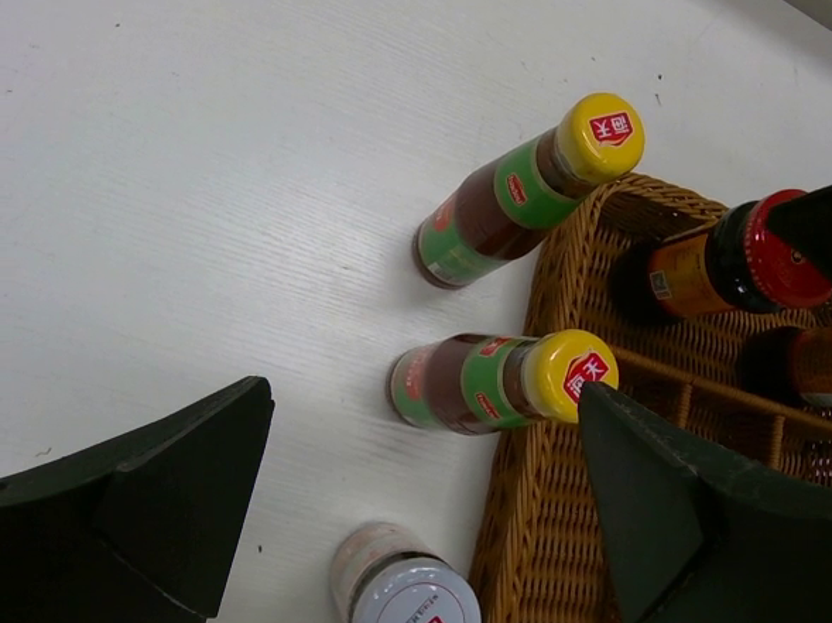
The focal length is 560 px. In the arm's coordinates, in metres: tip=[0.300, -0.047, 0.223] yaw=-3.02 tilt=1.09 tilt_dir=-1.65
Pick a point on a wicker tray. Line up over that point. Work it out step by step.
Wicker tray: pixel (541, 582)
Going straight down, the gripper lands at: (314, 410)
Offset right in the picture: about 0.155 m
Offset up in the picture: about -0.114 m
Picture right, in the arm's axes = (cos(yaw), sin(yaw)) = (cos(-3.02), sin(-3.02)) = (-0.993, -0.121)
Picture up, in the arm's axes = (-sin(yaw), cos(yaw)) = (0.121, -0.993)
Move = offset right * picture right + offset up * picture up = 0.155 * (-0.993, -0.121) + (-0.114) * (0.121, -0.993) = (-0.168, 0.094) m
Target = tip + move = (0.300, -0.047) + (-0.168, 0.094) = (0.132, 0.047) m
Length of the move = sqrt((-0.168)^2 + 0.094^2) = 0.193 m
Lined up before moving (within 0.02 m)? 0.193 >= 0.02, so no
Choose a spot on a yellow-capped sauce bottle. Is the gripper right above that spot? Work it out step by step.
Yellow-capped sauce bottle: pixel (519, 197)
Going straight down, the gripper lands at: (314, 410)
Offset right in the picture: about 0.068 m
Offset up in the picture: about 0.093 m
Picture right, in the arm's axes = (cos(yaw), sin(yaw)) = (cos(-3.02), sin(-3.02)) = (-0.993, -0.121)
Picture up, in the arm's axes = (-sin(yaw), cos(yaw)) = (0.121, -0.993)
Move = offset right * picture right + offset up * picture up = 0.068 * (-0.993, -0.121) + 0.093 * (0.121, -0.993) = (-0.056, -0.101) m
Target = tip + move = (0.300, -0.047) + (-0.056, -0.101) = (0.244, -0.148) m
Length of the move = sqrt((-0.056)^2 + (-0.101)^2) = 0.115 m
Lined up (within 0.02 m)? 0.115 >= 0.02, so no
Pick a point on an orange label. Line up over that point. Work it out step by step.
Orange label: pixel (680, 281)
Going straight down, the gripper lands at: (314, 410)
Offset right in the picture: about 0.212 m
Offset up in the picture: about 0.081 m
Picture right, in the arm's axes = (cos(yaw), sin(yaw)) = (cos(-3.02), sin(-3.02)) = (-0.993, -0.121)
Picture up, in the arm's axes = (-sin(yaw), cos(yaw)) = (0.121, -0.993)
Move = offset right * picture right + offset up * picture up = 0.212 * (-0.993, -0.121) + 0.081 * (0.121, -0.993) = (-0.201, -0.106) m
Target = tip + move = (0.300, -0.047) + (-0.201, -0.106) = (0.099, -0.153) m
Length of the move = sqrt((-0.201)^2 + (-0.106)^2) = 0.227 m
Lined up before moving (within 0.02 m)? 0.227 >= 0.02, so no
